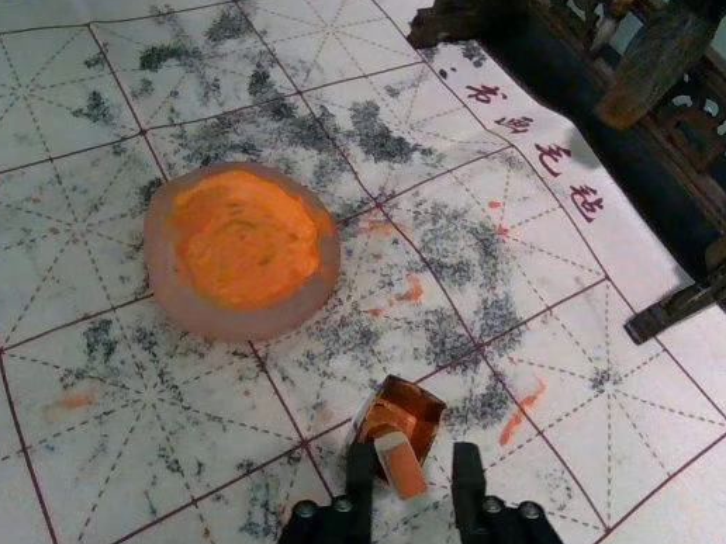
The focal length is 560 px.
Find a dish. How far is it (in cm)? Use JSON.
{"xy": [165, 264], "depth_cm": 25.7}
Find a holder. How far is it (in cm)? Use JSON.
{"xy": [422, 408], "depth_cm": 21.1}
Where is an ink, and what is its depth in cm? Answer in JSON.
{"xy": [245, 239], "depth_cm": 27.3}
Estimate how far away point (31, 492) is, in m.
0.214
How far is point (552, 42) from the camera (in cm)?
41.9
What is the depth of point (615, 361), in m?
0.290
